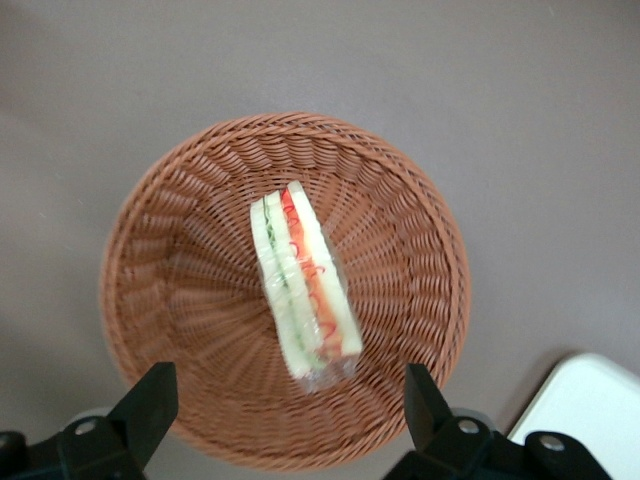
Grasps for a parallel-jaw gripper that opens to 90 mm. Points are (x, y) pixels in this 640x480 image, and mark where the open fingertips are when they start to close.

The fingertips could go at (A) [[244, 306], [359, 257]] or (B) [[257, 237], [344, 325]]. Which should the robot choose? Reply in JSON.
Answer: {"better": "A", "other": "finger_hits_object"}

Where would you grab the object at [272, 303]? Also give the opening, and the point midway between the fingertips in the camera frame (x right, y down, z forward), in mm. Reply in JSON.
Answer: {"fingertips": [[247, 318], [369, 280]], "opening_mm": 87, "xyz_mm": [-10, 37, 262]}

